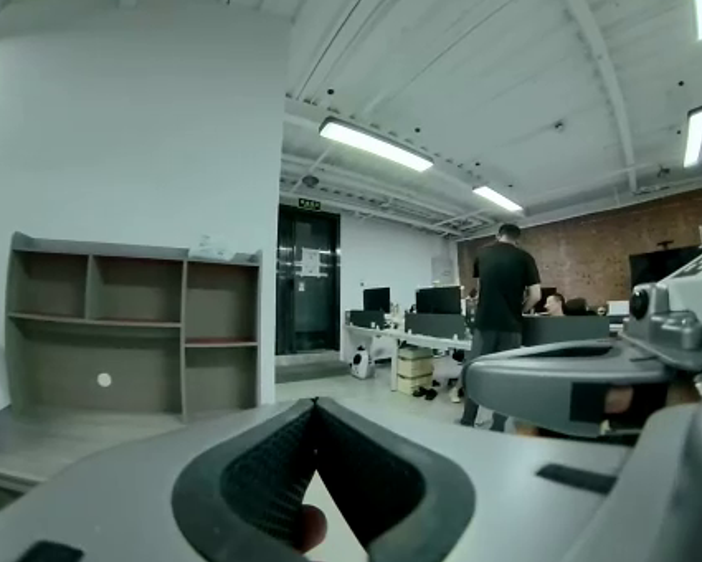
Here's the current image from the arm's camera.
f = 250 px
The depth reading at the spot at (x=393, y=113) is 6.9 ft.
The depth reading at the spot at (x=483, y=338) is 6.0 ft.
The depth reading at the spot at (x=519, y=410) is 0.4 ft.
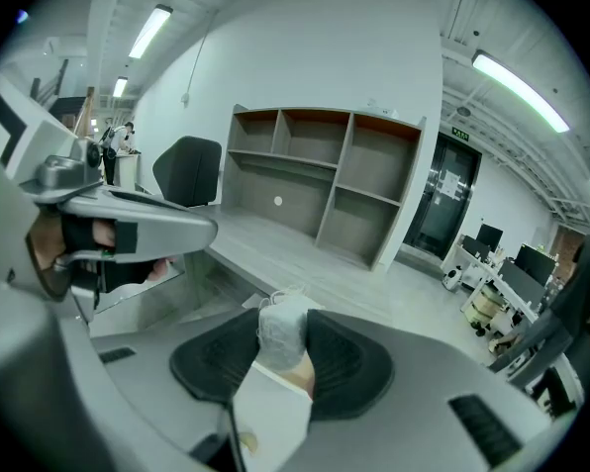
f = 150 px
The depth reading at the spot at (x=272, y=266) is 1.5 ft.
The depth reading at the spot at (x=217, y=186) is 3.1 ft.
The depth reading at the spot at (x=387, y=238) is 1.7 ft.
